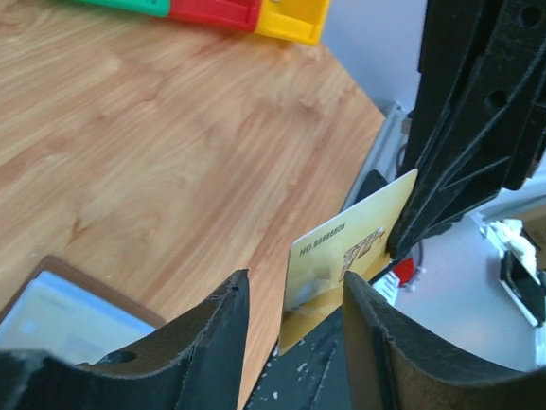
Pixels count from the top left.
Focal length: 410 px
measured fingertip distance to the gold card: 2.2 cm
